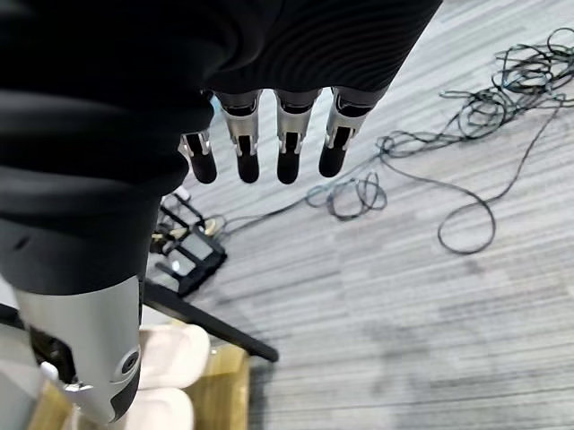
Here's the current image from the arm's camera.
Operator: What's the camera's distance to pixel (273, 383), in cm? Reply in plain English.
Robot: The camera is 66 centimetres from pixel (273, 383).
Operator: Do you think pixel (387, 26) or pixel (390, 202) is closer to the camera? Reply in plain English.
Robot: Pixel (387, 26), I think.
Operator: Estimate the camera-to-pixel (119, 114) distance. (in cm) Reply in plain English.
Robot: The camera is 5 centimetres from pixel (119, 114).
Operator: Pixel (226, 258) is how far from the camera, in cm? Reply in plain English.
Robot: Maybe 100 centimetres.
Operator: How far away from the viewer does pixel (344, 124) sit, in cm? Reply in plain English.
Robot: Maybe 14 centimetres.
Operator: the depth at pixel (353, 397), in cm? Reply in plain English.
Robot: 57 centimetres, roughly.
